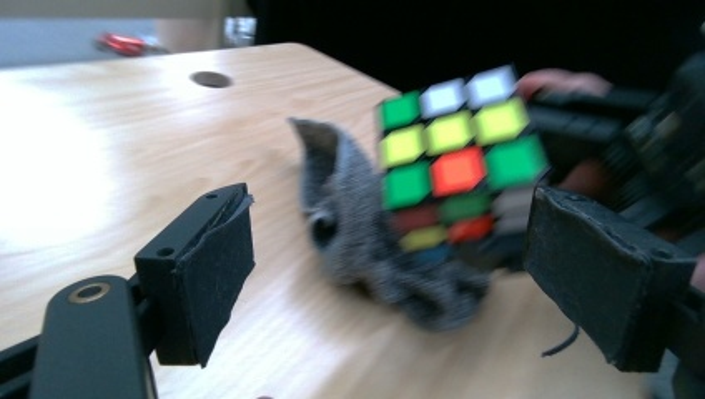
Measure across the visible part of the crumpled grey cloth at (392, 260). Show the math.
Actual size ≈ 18.3 cm
Edges: (303, 171), (457, 325)
Apparent size = √((457 - 303)² + (325 - 171)²) = 218 px
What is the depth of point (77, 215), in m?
0.240
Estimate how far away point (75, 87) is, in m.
0.360
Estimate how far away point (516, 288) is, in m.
0.296
